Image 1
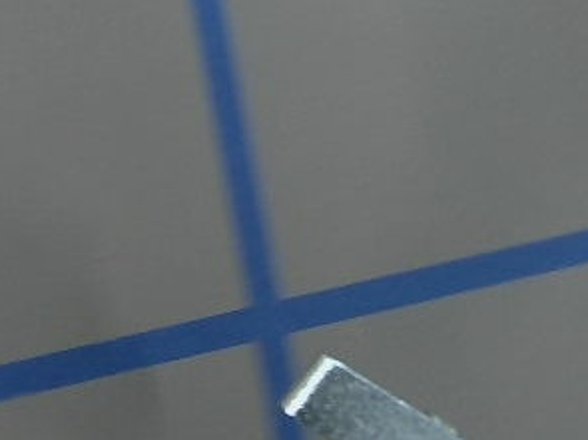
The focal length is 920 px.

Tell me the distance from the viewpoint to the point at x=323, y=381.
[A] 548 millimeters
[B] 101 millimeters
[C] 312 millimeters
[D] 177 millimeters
D

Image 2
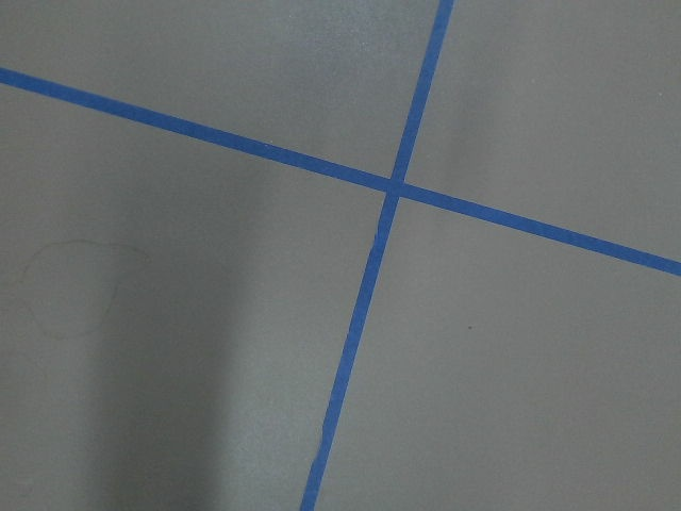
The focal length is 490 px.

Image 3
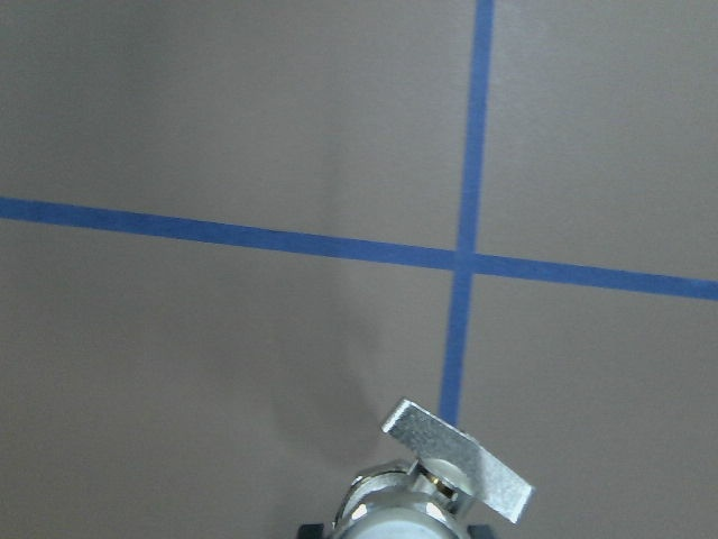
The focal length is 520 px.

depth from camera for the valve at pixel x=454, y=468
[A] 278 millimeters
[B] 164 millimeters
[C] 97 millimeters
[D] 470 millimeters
B

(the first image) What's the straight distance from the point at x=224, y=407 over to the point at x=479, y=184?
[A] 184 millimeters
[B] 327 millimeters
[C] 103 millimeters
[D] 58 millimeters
C

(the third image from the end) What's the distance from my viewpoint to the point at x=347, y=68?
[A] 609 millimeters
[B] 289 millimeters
B

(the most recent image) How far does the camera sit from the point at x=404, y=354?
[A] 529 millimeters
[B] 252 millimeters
B

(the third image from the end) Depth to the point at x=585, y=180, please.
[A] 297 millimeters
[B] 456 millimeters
A

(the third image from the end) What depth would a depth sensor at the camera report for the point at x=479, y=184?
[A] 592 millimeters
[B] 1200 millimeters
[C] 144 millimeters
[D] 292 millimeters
D

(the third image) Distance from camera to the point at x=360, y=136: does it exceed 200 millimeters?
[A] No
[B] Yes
B

